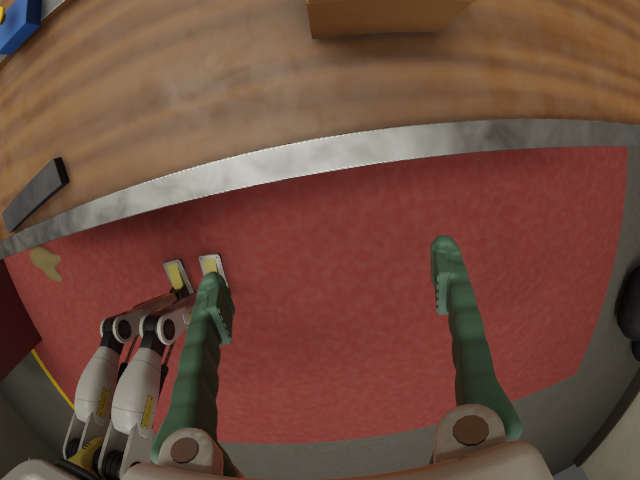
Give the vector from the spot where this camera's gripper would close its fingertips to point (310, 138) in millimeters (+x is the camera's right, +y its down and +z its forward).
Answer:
(-14, -123, 103)

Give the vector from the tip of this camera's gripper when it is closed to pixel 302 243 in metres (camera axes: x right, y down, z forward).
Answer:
(-0.078, -0.008, 1.046)

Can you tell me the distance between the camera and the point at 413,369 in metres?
1.48

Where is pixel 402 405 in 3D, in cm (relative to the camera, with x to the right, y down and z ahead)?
(52.4, 105.1, 159.9)

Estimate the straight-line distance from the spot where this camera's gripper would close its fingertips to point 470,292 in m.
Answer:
0.09

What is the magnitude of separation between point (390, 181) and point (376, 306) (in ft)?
1.91

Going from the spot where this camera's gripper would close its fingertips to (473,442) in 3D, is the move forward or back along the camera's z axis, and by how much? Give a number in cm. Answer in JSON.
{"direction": "back", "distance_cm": 12.5}

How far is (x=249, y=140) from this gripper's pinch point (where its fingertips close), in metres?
0.18

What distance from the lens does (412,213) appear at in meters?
1.16

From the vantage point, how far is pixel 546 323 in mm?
1379

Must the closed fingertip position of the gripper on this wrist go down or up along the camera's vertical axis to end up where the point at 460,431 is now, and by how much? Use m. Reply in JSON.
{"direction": "down", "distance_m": 0.024}

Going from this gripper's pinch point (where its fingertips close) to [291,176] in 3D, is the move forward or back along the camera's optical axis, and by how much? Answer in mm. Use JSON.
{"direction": "forward", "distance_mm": 107}

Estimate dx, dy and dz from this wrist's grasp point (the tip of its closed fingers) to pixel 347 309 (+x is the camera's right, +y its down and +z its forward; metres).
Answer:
(0.124, 0.302, 1.158)

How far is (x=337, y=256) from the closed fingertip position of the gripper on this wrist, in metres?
1.07

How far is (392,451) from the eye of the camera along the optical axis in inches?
72.65

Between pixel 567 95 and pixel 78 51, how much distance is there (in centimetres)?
62.9

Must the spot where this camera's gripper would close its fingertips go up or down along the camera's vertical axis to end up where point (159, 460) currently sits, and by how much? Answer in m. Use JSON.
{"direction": "down", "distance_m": 0.039}

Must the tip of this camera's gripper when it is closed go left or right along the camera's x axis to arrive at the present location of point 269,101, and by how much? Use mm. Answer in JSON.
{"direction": "left", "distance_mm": 55}

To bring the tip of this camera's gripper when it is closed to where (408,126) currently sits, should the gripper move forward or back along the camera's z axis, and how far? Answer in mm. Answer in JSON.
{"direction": "forward", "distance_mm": 86}

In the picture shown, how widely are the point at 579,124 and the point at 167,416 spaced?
460 mm
